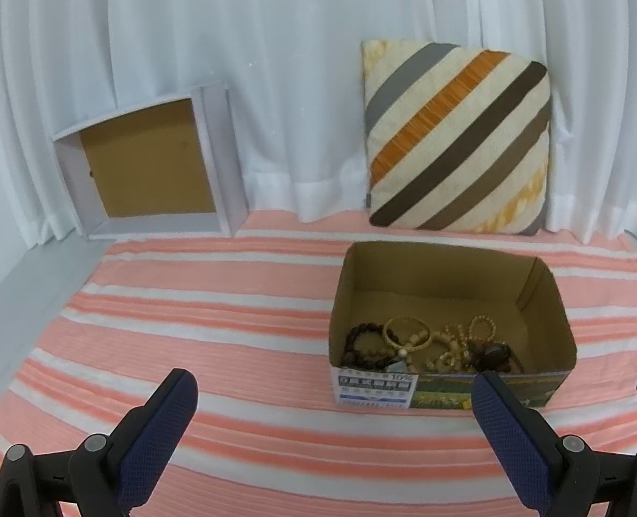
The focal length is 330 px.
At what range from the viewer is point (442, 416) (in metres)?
0.323

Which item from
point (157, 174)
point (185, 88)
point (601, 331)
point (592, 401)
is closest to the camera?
point (592, 401)

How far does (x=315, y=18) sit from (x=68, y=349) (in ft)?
2.363

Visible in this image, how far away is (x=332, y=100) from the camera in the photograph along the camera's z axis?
0.560 meters

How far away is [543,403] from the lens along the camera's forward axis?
29.9 centimetres

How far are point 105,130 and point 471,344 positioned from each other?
880 mm

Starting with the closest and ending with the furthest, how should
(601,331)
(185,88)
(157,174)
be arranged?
(601,331) → (185,88) → (157,174)

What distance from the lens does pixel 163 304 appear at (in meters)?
0.512

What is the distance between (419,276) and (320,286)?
0.158m

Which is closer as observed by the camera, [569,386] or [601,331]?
[569,386]

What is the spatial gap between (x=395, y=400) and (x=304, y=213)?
0.436m

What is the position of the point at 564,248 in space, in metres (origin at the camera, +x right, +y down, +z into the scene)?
(0.527, -0.029, 0.560)

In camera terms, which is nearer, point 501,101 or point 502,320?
point 502,320

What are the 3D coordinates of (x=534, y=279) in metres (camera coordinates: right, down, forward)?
(0.314, 0.026, 0.401)

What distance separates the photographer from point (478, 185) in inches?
21.67

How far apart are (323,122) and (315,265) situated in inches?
10.54

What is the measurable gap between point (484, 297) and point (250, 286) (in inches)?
14.78

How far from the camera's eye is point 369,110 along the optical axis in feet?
1.876

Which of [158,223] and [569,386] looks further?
[158,223]

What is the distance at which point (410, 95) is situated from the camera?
0.523m

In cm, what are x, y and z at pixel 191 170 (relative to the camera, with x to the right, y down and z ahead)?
(-28.3, -19.9, 67.3)

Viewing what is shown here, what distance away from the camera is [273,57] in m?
0.527

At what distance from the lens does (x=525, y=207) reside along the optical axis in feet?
1.814
